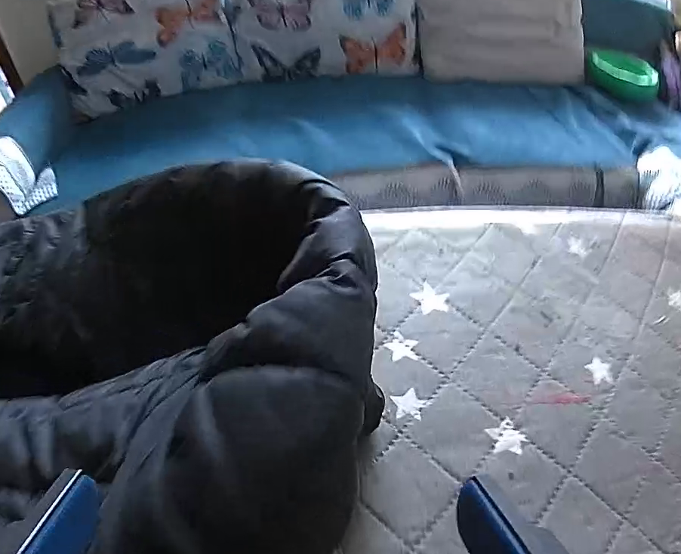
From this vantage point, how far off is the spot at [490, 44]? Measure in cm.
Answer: Looks like 151.4 centimetres.
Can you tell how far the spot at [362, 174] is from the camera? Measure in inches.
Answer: Looks like 46.1 inches.
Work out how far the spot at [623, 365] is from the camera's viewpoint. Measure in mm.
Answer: Estimated at 364 millimetres.
